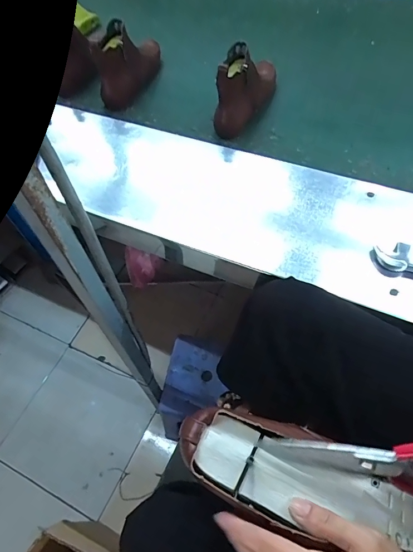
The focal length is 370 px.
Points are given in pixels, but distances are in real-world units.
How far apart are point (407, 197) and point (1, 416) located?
1.298 meters

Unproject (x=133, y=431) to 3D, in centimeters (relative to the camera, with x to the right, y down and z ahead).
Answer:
(-22.7, 48.5, 116.9)

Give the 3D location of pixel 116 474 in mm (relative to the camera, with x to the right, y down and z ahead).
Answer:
(-267, 589, 1112)

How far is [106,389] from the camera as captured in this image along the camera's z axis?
4.084ft

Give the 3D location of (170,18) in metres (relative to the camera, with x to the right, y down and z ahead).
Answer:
(-0.107, -0.757, 1.102)

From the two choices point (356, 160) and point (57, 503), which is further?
point (57, 503)

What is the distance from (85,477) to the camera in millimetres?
1120

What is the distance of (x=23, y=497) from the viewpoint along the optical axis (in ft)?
3.597

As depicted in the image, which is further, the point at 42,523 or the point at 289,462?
the point at 42,523

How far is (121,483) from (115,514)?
0.076m

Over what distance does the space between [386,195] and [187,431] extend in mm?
490

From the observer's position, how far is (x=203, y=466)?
12.12 inches

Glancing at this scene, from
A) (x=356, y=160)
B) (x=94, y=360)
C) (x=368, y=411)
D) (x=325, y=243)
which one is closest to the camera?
(x=368, y=411)

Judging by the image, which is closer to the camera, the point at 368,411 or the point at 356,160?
the point at 368,411

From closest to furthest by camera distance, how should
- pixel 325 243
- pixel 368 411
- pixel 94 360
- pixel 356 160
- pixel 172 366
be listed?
pixel 368 411 < pixel 325 243 < pixel 356 160 < pixel 172 366 < pixel 94 360

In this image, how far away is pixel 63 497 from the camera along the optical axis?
1089mm

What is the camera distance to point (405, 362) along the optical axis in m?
0.464

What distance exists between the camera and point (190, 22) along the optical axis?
1.099m

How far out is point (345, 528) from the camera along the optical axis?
26.4 centimetres

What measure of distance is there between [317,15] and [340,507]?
3.833 feet

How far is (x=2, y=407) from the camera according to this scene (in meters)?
1.231

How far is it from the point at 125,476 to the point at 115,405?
8.18 inches

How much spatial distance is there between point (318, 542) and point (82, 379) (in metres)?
1.131
